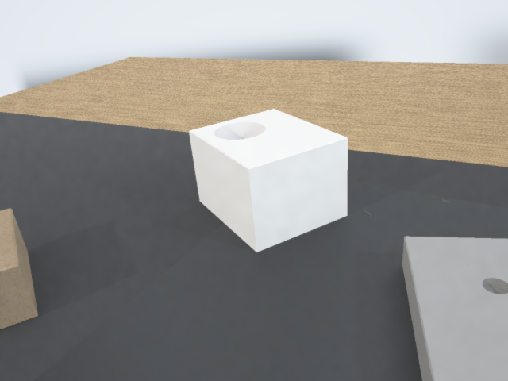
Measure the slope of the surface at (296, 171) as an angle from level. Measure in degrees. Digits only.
90
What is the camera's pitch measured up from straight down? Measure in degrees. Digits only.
63
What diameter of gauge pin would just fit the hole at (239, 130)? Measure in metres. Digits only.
0.029
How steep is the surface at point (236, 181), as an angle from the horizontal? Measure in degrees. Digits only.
90
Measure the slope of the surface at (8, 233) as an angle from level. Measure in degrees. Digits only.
1
